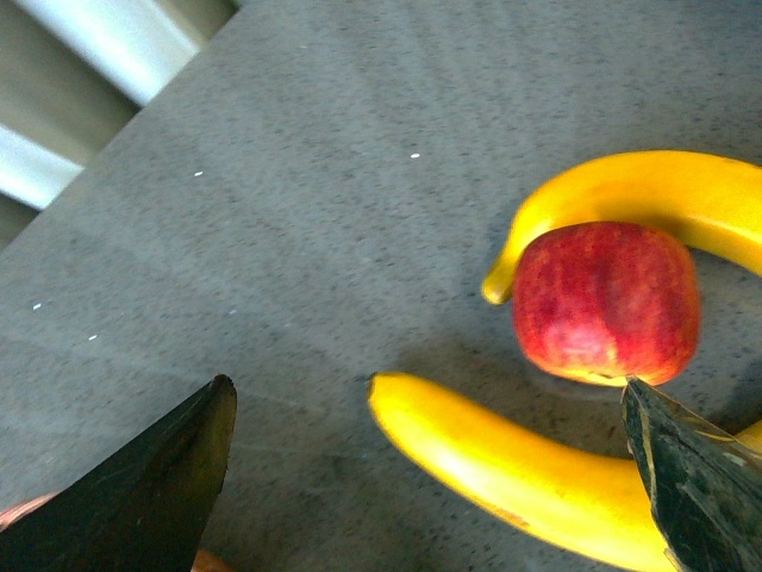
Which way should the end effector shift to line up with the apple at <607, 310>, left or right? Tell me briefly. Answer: With the gripper as reference, the apple at <607, 310> sits to the right.
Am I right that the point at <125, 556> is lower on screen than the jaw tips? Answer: Yes.
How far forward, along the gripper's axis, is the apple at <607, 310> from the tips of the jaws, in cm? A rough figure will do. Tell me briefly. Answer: The gripper's remaining advance to be level with the apple at <607, 310> is 6 centimetres.
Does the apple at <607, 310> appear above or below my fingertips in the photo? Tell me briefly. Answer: In the photo, the apple at <607, 310> is above the fingertips.
